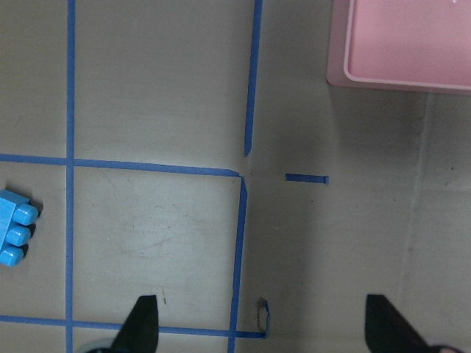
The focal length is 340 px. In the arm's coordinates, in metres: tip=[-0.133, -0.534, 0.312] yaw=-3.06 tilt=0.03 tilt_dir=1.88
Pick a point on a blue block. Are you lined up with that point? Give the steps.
Blue block: pixel (14, 227)
Where the gripper would land: (245, 188)
Offset right in the picture ≈ -0.309 m
Offset up in the picture ≈ -0.044 m
Picture right, in the arm's axes = (cos(yaw), sin(yaw)) = (cos(-3.06), sin(-3.06)) = (-0.997, -0.082)
Picture up, in the arm's axes = (-sin(yaw), cos(yaw)) = (0.082, -0.997)
Move = offset right × picture right + offset up × picture up = -0.309 × (-0.997, -0.082) + (-0.044) × (0.082, -0.997) = (0.304, 0.069) m
New position = tip + move = (-0.133, -0.534) + (0.304, 0.069) = (0.171, -0.465) m
Length of the move = √(0.304² + 0.069²) = 0.312 m
Lined up (within 0.02 m)? 0.312 ≥ 0.02, so no
